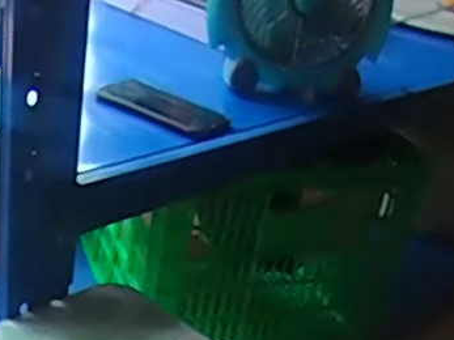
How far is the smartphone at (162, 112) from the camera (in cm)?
94.6
